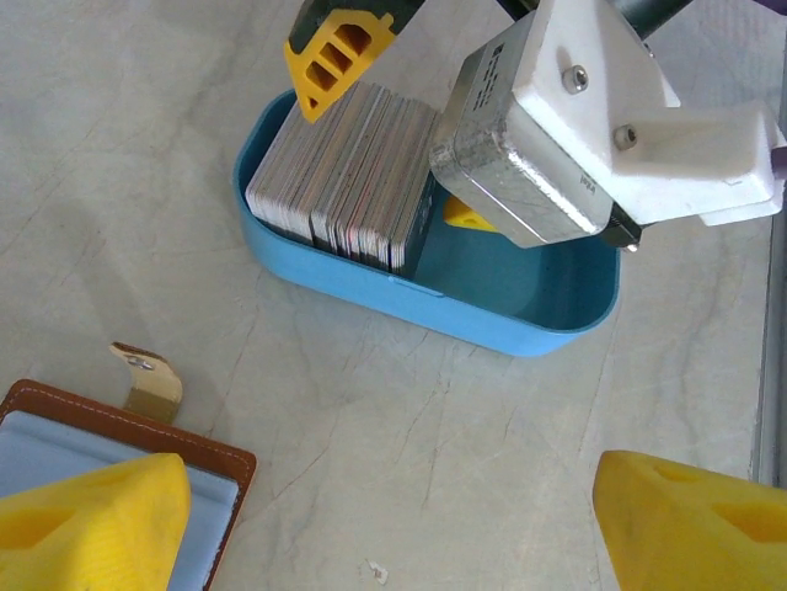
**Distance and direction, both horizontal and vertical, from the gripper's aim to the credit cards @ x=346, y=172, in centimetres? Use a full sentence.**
Move the gripper 2 centimetres to the left and 3 centimetres up.

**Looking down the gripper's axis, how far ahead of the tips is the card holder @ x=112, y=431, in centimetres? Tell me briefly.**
Close to 8 centimetres.

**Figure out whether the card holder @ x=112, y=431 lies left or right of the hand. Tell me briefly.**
Confirmed: left.

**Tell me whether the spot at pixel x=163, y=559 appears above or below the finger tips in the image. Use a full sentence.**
In the image, the spot at pixel x=163, y=559 is below the finger tips.

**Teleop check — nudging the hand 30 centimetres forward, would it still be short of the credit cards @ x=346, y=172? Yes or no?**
No

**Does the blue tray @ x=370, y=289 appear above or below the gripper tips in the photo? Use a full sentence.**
The blue tray @ x=370, y=289 appears above the gripper tips in the photo.

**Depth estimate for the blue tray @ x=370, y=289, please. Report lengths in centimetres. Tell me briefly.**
I'd estimate 22 centimetres.

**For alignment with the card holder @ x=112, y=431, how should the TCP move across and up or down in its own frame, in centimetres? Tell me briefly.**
Go 11 centimetres to the left and 6 centimetres down.

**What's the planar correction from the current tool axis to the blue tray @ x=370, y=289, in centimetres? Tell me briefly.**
Go 1 centimetre to the left and 2 centimetres down.

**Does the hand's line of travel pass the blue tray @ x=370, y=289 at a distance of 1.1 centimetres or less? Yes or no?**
No

